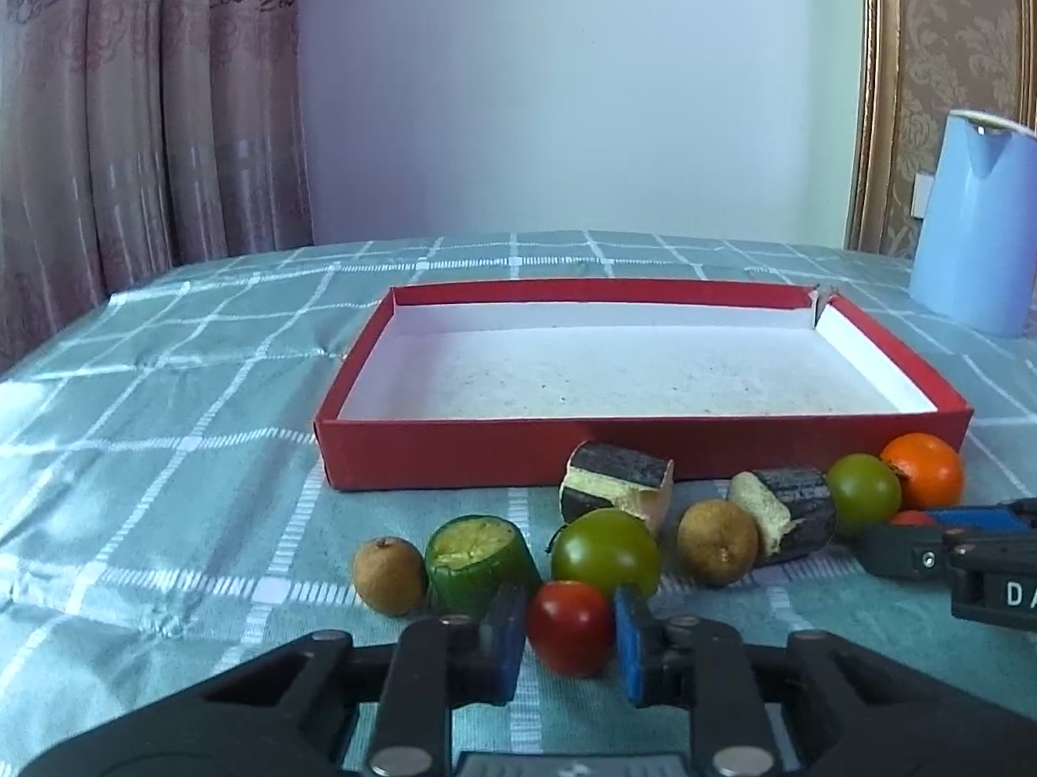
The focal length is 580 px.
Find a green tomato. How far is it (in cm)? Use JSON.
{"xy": [604, 549], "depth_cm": 16.7}
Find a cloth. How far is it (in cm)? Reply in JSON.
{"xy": [157, 528], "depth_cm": 20.6}
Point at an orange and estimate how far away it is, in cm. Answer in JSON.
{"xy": [926, 464], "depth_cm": 21.9}
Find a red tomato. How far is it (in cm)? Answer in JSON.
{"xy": [570, 627], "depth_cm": 14.1}
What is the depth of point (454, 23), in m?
0.977
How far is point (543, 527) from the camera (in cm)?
22.5
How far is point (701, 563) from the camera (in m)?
0.191
